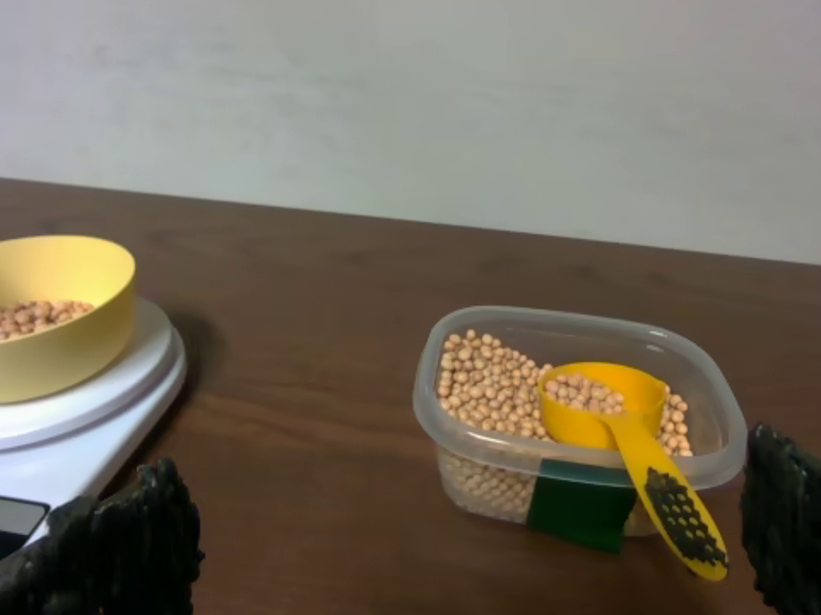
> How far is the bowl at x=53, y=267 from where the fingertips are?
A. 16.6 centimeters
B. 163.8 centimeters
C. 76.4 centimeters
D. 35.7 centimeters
D
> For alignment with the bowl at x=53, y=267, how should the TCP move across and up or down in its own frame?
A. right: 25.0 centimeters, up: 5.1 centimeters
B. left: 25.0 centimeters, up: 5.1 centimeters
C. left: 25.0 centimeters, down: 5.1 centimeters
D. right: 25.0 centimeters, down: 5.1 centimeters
C
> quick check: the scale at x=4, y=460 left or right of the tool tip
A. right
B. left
B
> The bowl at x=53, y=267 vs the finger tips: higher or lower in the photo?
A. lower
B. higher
B
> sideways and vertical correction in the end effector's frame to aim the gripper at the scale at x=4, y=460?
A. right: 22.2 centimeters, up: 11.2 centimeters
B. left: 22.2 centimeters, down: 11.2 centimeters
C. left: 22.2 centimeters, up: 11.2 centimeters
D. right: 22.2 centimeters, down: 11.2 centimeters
B
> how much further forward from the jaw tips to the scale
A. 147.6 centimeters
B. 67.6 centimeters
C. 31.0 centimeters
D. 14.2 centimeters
D
